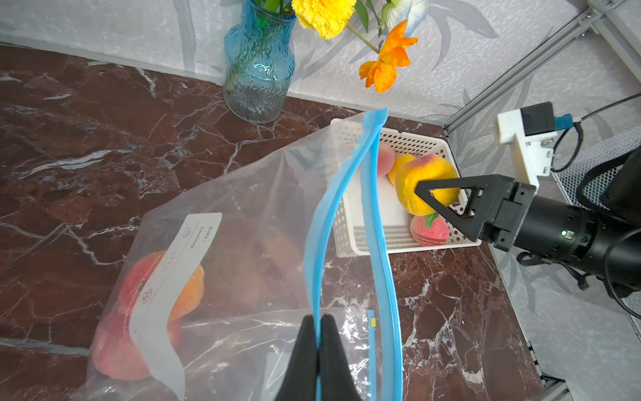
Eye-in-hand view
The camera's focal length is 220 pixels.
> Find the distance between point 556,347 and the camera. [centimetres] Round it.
58 cm
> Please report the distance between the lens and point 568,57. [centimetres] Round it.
55 cm
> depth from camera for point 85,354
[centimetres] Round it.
26 cm
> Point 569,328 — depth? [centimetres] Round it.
55 cm
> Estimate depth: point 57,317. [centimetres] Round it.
27 cm
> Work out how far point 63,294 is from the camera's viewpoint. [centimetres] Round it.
27 cm
